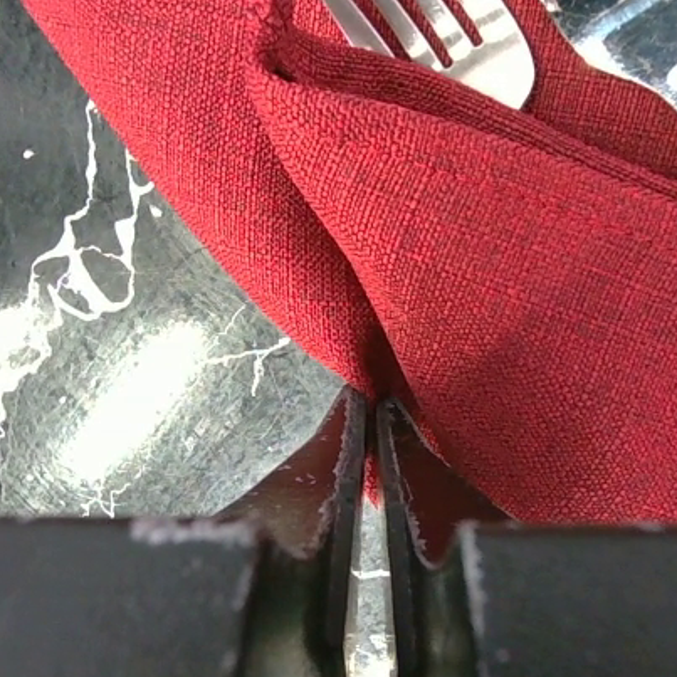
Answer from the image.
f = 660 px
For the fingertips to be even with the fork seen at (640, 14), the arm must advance 0.027 m.
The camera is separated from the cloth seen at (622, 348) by 0.115 m.
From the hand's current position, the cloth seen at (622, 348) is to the right.
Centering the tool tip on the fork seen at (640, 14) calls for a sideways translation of 0.046 m right.
